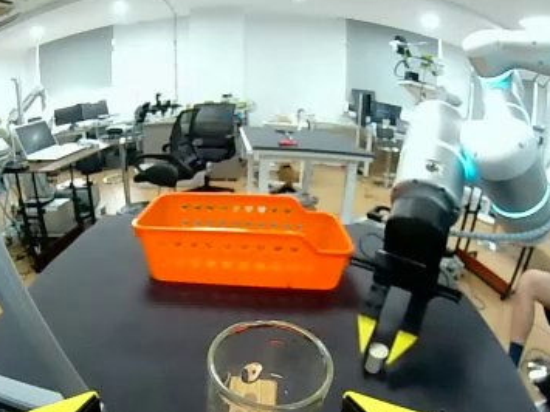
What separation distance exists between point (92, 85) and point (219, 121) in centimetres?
340.0

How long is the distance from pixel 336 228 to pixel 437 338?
0.736ft

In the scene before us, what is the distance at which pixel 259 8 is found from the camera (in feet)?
14.767

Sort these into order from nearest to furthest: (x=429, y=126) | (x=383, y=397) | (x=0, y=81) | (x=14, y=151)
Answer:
1. (x=383, y=397)
2. (x=429, y=126)
3. (x=14, y=151)
4. (x=0, y=81)

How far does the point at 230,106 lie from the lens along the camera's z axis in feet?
10.533

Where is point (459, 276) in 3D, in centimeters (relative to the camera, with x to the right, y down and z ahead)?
(138.5, 43.5, 213.3)

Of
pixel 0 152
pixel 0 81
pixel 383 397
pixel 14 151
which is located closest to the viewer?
pixel 383 397

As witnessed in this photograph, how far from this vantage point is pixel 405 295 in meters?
0.451

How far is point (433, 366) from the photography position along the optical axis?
31.2 cm

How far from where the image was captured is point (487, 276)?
208.1cm

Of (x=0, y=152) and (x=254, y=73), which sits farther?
(x=254, y=73)

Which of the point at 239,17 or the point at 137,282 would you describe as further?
the point at 239,17

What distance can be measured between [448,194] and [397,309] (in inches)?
6.76

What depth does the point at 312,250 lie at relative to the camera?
16.07 inches

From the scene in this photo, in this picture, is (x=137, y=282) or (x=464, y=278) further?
(x=464, y=278)

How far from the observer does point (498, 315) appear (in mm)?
1701

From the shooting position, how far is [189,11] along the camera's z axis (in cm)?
450.7

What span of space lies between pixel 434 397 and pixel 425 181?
23.4 cm

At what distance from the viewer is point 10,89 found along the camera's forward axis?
4.092 meters

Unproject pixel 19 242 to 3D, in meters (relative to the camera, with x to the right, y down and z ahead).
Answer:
(-2.090, 0.198, 2.117)

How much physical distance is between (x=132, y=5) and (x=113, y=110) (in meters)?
1.991

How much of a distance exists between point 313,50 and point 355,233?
4.937 meters

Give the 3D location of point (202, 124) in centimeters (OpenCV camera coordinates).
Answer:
(-69.1, -83.0, 317.3)
